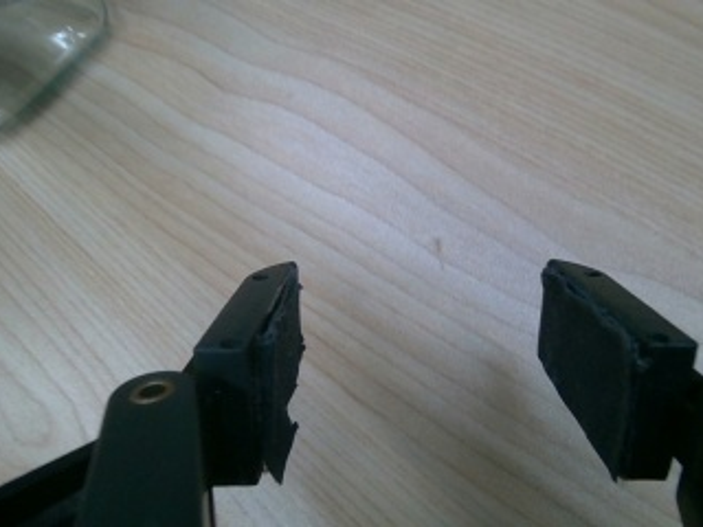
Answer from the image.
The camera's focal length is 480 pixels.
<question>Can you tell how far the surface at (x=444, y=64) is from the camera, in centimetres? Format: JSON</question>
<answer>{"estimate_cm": 16.4}</answer>
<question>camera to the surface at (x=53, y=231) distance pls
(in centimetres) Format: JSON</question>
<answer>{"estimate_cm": 15.6}</answer>
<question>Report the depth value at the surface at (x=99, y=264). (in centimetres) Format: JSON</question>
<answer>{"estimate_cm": 14.9}</answer>
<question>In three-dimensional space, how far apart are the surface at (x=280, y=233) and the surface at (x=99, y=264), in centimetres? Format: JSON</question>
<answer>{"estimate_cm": 5.6}</answer>
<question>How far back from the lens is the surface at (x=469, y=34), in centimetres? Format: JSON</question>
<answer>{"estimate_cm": 16.9}</answer>
